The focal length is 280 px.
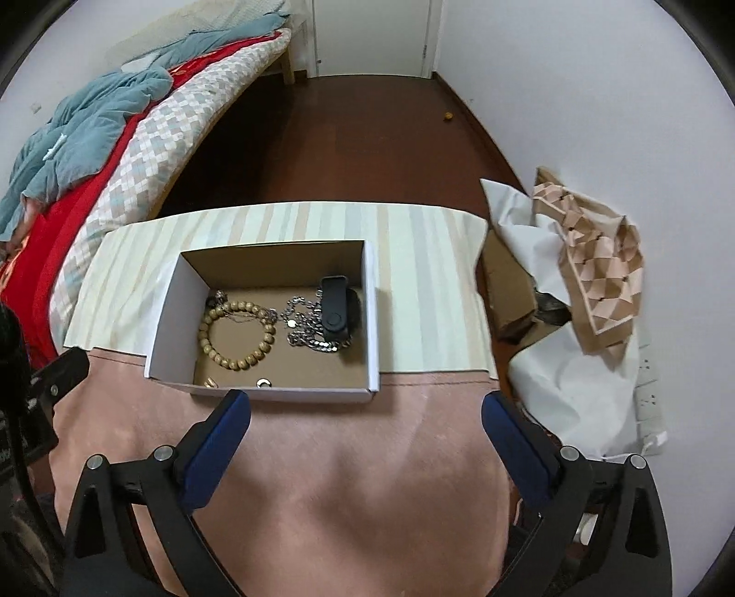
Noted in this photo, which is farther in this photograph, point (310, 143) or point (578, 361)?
point (310, 143)

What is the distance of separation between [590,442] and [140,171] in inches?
43.46

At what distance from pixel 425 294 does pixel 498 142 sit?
119.9 cm

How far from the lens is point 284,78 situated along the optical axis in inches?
57.33

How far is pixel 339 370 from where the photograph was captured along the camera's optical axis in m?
0.25

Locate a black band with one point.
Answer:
(334, 308)

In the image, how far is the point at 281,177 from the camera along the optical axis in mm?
1000

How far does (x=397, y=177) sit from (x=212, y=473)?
3.654 ft

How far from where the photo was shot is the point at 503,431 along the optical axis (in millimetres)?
88

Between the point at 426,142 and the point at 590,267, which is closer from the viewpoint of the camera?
the point at 590,267

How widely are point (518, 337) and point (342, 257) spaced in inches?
23.35

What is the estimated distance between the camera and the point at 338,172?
1013 mm

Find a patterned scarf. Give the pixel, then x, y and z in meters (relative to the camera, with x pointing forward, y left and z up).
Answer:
(592, 267), at (0.500, -0.535, 0.107)

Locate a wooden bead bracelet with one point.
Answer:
[236,333]

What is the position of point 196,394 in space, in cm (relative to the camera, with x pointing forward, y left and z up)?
(23.2, 16.4, -8.0)

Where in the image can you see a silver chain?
(305, 324)

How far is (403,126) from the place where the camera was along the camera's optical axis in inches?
47.07

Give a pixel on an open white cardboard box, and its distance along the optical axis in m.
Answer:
[164,319], 0.196 m

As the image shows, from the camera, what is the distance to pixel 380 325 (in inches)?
10.56

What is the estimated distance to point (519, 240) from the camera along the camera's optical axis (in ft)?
1.97

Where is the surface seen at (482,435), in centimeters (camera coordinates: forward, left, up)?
(22.5, -10.7, -11.2)

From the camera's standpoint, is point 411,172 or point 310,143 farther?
point 310,143
